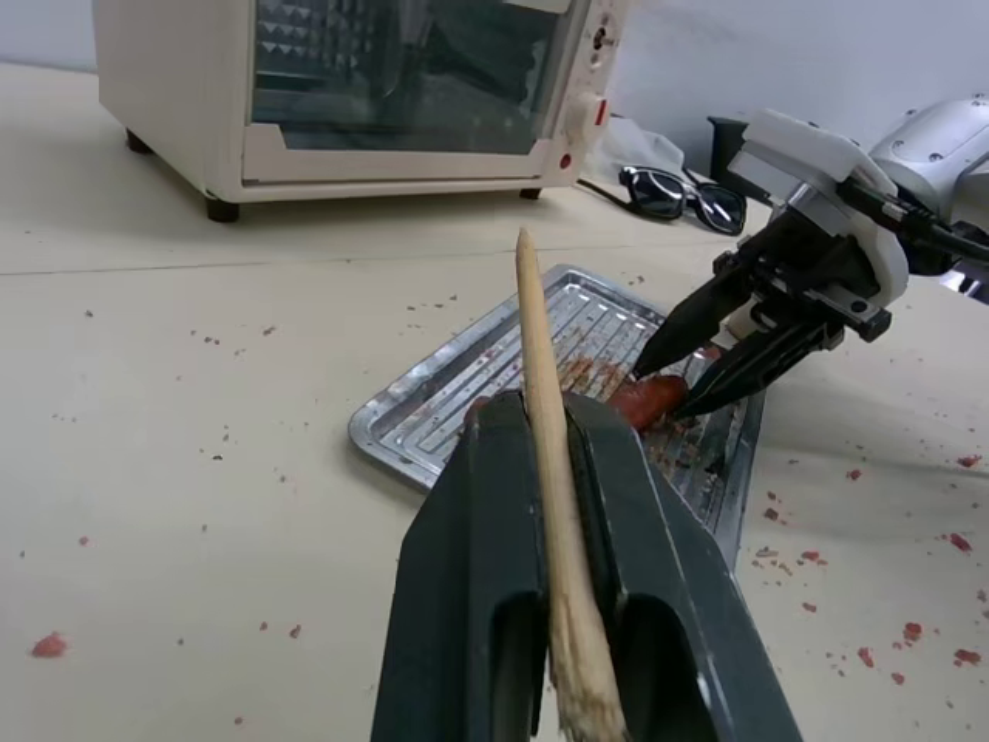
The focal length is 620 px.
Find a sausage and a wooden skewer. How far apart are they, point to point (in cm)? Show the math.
Sausage: at (643, 401), depth ≈ 27.9 cm
Wooden skewer: at (589, 702), depth ≈ 5.8 cm
Difference across the image ≈ 6.2 cm
Depth difference = 27.9 − 5.8 = 22.1 cm
Distance = √(difference across the image² + depth difference²) = √(6.2² + 22.1²) = 23.0 cm
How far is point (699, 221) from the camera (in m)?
0.677
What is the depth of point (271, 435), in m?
0.225
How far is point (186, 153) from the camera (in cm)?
34.8
